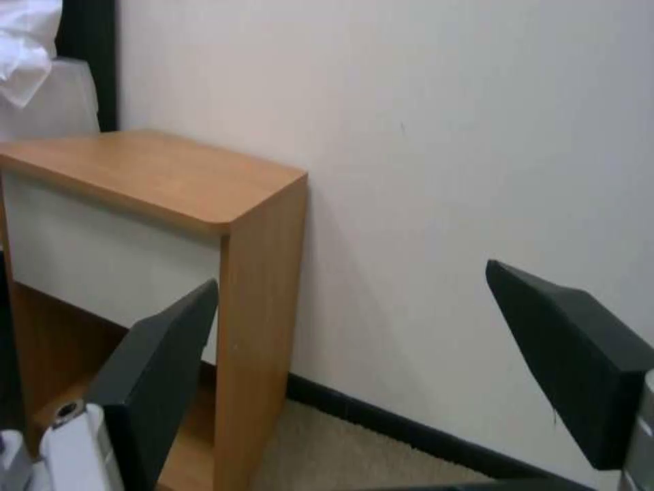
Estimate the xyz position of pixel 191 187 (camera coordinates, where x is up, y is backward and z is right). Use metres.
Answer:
(0.064, -0.482, -0.199)

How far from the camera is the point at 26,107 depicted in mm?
570

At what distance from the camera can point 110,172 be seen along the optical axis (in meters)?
0.470

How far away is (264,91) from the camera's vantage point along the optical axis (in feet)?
2.271

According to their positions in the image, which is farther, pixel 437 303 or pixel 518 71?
pixel 437 303

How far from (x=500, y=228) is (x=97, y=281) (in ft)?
2.271

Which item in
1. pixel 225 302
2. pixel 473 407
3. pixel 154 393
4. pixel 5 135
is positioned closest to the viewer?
pixel 154 393

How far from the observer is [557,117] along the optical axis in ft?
1.884

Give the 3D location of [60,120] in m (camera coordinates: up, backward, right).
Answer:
(0.183, -0.642, -0.524)

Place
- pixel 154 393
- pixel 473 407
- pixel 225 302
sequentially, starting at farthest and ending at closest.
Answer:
pixel 473 407
pixel 225 302
pixel 154 393

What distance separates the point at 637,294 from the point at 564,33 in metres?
0.380

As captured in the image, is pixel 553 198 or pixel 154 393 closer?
pixel 154 393

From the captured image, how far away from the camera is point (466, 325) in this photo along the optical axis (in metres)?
0.700

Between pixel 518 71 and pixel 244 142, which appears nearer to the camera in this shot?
pixel 518 71

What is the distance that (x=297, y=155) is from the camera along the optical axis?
0.707 meters

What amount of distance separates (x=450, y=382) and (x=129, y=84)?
89.6 cm

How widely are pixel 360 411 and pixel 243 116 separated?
0.586 meters

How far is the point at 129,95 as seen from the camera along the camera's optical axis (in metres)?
0.770

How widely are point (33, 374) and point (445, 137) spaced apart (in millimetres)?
816

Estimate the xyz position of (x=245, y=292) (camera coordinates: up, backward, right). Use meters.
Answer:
(-0.053, -0.492, -0.123)

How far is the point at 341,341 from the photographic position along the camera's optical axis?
786 mm

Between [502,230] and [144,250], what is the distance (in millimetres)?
618

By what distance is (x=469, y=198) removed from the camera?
641 mm
